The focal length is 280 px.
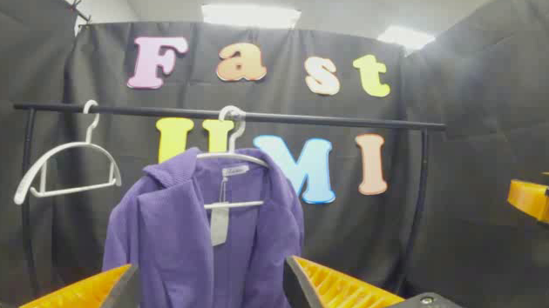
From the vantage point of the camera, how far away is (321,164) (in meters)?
1.253

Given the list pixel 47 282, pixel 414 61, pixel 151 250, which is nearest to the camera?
pixel 151 250

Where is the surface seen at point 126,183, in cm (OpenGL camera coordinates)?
(-63.2, -16.0, -108.4)

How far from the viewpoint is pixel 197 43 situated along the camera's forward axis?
128.6cm

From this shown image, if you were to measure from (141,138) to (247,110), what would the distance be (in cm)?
50.8

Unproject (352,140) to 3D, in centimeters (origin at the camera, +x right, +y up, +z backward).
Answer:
(37.5, 6.4, -129.3)

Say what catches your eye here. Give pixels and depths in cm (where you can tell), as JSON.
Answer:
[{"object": "white hanger", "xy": [232, 155]}, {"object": "tag", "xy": [219, 224], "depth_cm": 51.7}, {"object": "spare hanger", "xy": [64, 164]}]

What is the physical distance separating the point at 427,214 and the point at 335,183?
46.5cm

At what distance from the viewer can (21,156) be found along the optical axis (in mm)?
798

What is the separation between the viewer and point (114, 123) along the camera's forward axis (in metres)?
1.107

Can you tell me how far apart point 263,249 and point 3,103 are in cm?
112.8

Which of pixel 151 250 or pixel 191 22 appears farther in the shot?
pixel 191 22

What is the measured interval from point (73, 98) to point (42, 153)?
13.84 inches

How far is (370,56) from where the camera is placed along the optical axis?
1.454m

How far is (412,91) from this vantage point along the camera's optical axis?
126.1cm

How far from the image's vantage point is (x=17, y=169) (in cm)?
77.9

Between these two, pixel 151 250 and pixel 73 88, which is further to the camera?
pixel 73 88

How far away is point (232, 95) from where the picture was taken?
127.2cm
